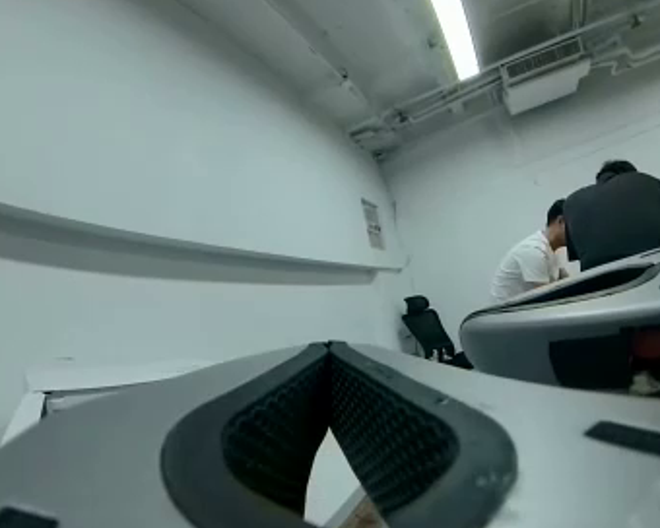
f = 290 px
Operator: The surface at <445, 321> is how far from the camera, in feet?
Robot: 10.7
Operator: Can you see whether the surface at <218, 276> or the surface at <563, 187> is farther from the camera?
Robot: surface at <563, 187>
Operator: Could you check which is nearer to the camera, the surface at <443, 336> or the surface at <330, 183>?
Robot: surface at <330, 183>
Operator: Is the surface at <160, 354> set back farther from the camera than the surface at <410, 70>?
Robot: No.
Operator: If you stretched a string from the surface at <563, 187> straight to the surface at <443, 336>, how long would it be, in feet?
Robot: 6.6
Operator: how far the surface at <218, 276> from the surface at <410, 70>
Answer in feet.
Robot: 8.6
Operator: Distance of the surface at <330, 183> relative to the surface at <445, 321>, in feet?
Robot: 6.7
